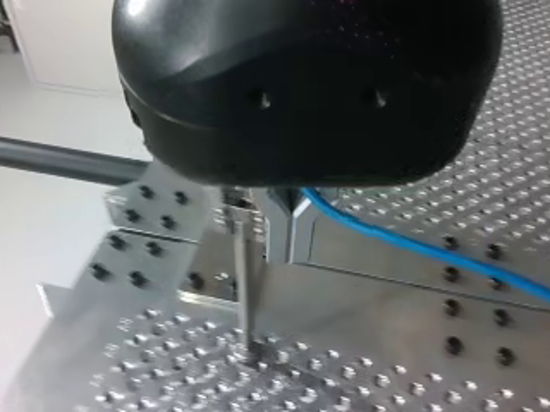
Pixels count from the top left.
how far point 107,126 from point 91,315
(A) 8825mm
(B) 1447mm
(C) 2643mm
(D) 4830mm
B
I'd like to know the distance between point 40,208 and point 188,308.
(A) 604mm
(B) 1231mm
B
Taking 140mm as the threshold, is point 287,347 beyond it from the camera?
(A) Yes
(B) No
A
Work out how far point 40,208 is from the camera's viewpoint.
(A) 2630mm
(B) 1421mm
B
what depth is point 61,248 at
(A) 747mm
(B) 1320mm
B
